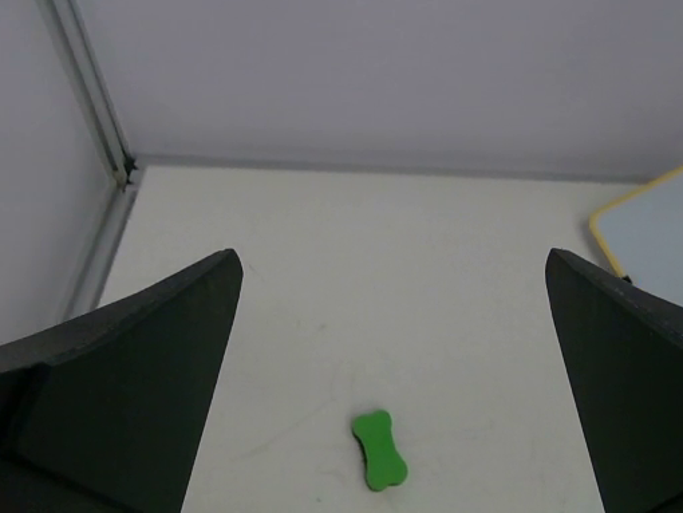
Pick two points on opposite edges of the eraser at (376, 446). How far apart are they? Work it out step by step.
Real size ~ 7.3 cm
Opposite edges: (366, 413), (390, 487)
Size in the image = sqrt((390 - 366)**2 + (487 - 413)**2) = 78 px
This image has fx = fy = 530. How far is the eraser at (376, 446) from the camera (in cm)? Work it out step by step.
Depth = focal length * real size / size in the image = 530 * 7.3 / 78 = 49.6 cm
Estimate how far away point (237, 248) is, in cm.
68.4
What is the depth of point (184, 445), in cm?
11.1
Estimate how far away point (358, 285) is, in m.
0.668
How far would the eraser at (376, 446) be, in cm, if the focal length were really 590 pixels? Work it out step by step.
Depth = focal length * real size / size in the image = 590 * 7.3 / 78 = 55.2 cm
